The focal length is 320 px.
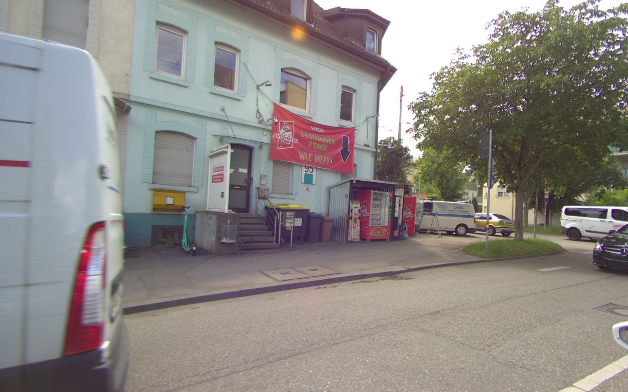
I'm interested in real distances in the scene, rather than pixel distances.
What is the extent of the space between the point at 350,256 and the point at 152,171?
7.81 meters

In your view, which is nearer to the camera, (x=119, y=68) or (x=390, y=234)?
(x=119, y=68)

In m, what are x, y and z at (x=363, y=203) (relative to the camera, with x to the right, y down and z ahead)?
(1.89, 0.18, 12.89)

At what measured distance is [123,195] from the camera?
1684 mm

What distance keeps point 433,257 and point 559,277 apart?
3.09 metres

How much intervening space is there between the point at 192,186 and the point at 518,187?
49.9ft

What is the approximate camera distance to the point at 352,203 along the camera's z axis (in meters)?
12.7

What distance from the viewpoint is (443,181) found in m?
37.0

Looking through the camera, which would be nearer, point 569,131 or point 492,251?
point 492,251

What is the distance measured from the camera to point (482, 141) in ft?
38.4

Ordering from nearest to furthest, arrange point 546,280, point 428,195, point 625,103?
point 546,280, point 625,103, point 428,195

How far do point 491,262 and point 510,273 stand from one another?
69.0 inches

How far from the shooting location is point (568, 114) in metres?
12.4

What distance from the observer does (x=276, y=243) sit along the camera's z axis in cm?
1020

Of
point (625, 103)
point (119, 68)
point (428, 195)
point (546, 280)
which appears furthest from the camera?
point (428, 195)

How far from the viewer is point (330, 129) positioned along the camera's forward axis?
13.1m

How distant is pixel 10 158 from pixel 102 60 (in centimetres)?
65

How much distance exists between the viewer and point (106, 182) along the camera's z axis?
1.67m

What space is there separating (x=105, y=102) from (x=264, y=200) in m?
9.80

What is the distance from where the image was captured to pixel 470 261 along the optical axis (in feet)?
32.4

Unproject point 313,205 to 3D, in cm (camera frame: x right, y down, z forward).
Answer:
(-13, 29, 1276)

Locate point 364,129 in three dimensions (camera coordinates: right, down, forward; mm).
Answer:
(2139, -2944, 14386)

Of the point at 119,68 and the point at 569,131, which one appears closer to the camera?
the point at 119,68
